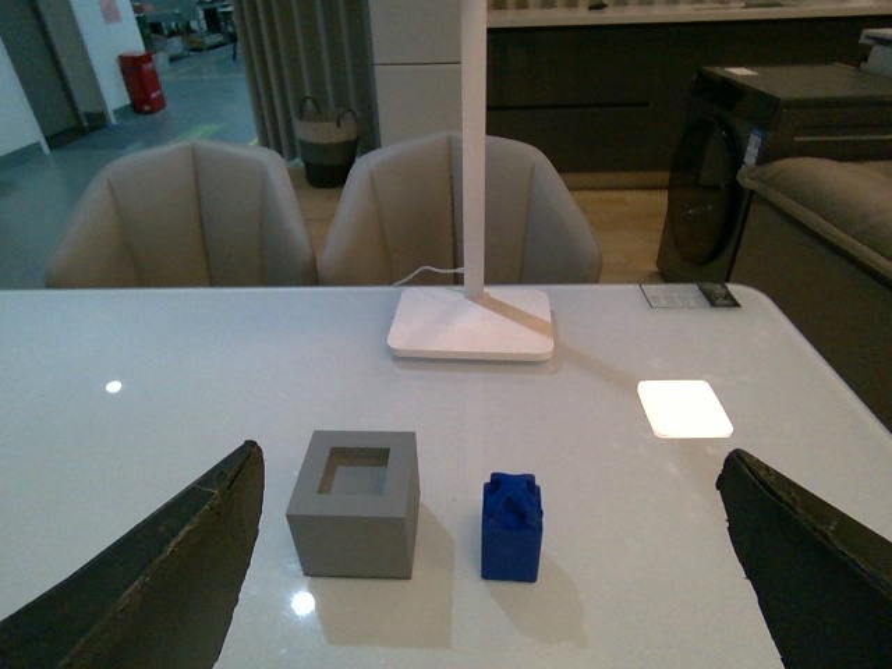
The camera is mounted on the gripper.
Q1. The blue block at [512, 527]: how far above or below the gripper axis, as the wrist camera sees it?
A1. Down by 257 millimetres

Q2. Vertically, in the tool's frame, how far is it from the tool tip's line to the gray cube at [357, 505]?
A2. Down by 243 millimetres

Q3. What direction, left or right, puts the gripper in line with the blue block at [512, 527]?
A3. Right

